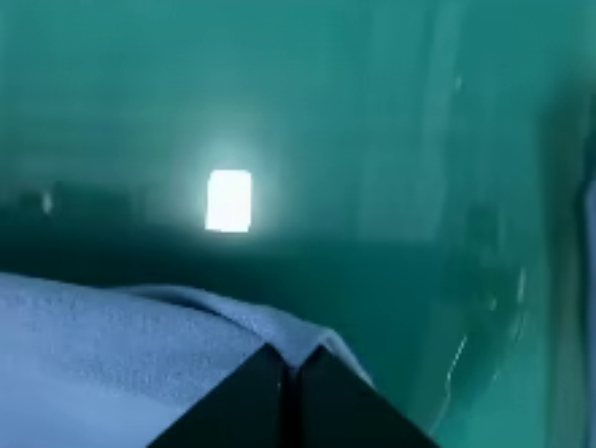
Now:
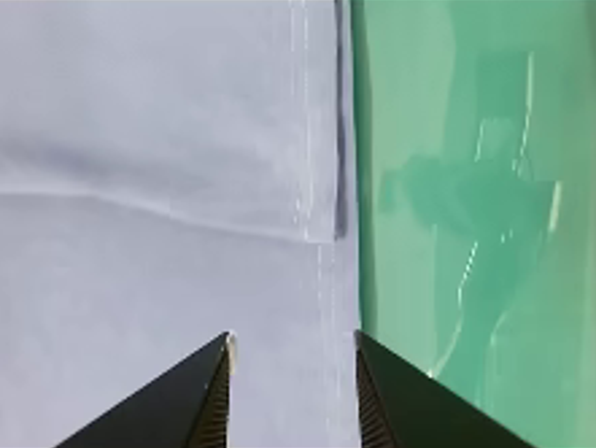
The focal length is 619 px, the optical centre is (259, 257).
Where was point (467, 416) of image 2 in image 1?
on the gripper
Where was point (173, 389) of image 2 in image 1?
on the gripper
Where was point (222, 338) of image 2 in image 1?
on the gripper
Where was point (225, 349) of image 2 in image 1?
on the gripper
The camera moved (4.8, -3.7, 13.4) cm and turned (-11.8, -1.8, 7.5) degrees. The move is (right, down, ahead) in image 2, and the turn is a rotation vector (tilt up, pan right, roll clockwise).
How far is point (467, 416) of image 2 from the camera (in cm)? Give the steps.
Same point in image 1: it moves with the camera, so can't triangulate
Depth by eye ≈ 11.6 cm
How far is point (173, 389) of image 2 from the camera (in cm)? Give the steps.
Same point in image 1: it moves with the camera, so can't triangulate
Depth by eye ≈ 12.7 cm
